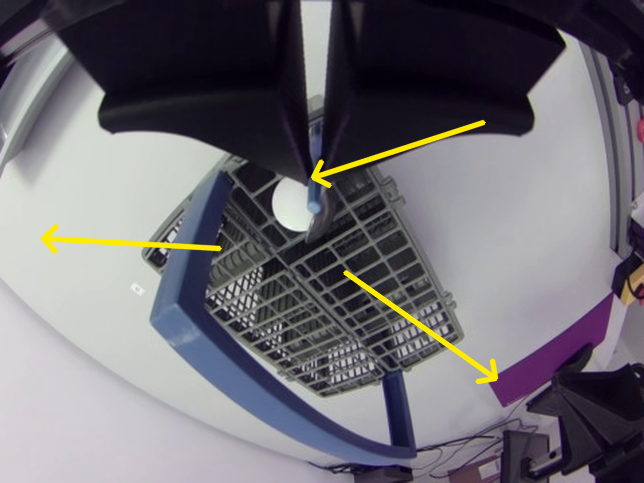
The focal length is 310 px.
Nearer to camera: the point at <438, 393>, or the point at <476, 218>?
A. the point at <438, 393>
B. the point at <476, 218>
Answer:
B
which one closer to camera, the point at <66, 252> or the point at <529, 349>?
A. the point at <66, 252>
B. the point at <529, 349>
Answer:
A
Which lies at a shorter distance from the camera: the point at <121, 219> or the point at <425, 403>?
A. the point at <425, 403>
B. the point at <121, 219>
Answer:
B
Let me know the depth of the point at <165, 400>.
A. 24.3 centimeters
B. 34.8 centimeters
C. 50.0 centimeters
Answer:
C
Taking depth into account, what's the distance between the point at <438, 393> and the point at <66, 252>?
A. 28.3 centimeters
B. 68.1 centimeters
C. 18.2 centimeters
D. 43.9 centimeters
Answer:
B
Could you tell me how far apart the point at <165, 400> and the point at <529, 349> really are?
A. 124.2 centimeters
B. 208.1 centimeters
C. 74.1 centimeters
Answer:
C
